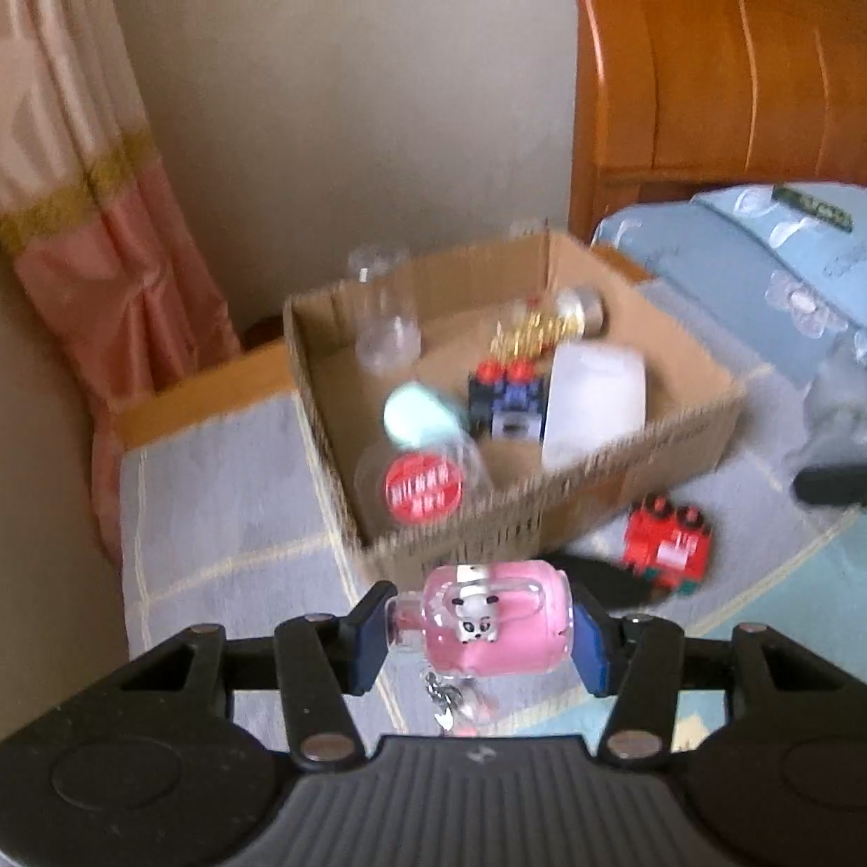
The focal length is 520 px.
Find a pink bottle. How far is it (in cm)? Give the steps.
Position in the image: (495, 623)
Edges: (480, 564), (488, 677)
Apparent size = sqrt((488 - 480)**2 + (677 - 564)**2) = 113 px
True size ~ 3.1 cm
Distance from the camera = focal length * true size / apparent size = 520 * 3.1 / 113 = 14.3 cm
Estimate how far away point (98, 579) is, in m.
0.541
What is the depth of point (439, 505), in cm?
27.8
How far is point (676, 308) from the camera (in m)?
0.480
